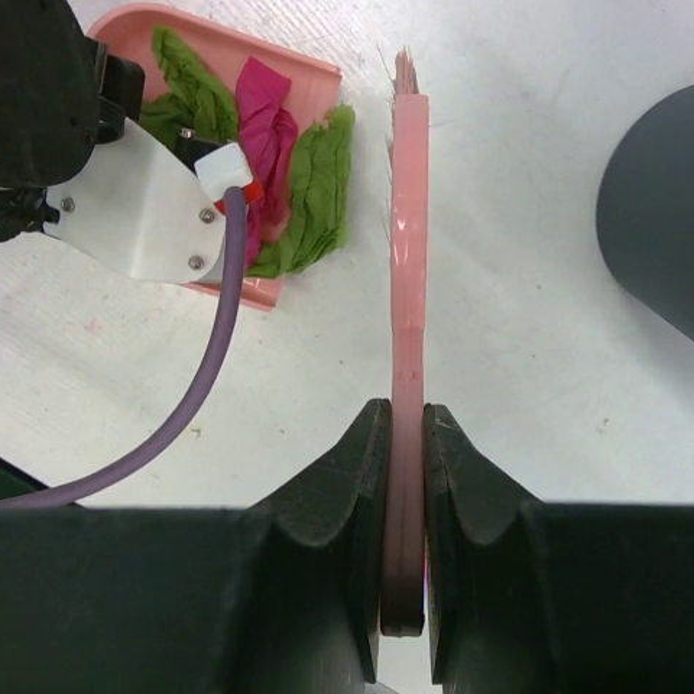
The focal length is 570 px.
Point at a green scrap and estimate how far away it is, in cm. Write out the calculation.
Position in the image: (321, 158)
Edge pixels: (290, 272), (351, 109)
Size in the image = sqrt((351 - 290)**2 + (272 - 109)**2) = 174 px
Physical size ~ 10.3 cm
Depth = focal length * physical size / size in the image = 570 * 10.3 / 174 = 33.7 cm
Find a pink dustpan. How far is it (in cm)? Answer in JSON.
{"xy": [125, 28], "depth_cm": 28.9}
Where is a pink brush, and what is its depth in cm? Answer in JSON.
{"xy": [405, 535], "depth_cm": 11.1}
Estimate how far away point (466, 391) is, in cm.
42.9
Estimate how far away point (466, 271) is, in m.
0.396
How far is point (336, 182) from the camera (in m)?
0.332
